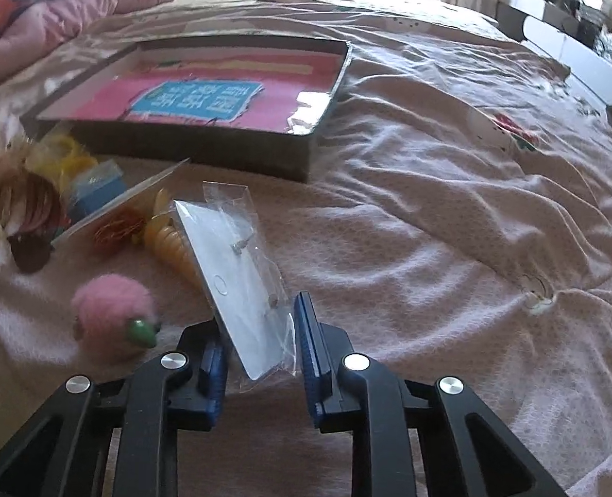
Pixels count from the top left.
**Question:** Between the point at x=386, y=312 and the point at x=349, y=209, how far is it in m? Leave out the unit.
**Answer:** 0.064

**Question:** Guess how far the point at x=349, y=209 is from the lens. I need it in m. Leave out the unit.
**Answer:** 0.176

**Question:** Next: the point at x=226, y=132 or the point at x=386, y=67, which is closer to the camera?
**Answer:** point at x=226, y=132

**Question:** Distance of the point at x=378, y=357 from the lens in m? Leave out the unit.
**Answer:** 0.120

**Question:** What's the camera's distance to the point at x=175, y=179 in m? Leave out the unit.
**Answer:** 0.188

